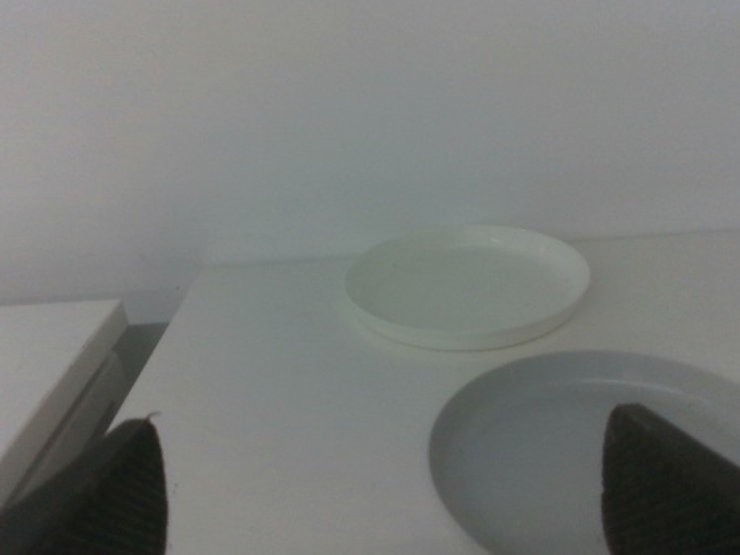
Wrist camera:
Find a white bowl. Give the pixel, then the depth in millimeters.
468,283, 595 mm
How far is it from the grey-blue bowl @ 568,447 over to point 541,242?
255 mm.
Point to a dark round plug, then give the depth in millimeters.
I can't find the dark round plug in this picture.
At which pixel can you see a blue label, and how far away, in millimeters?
There isn't a blue label in this view.
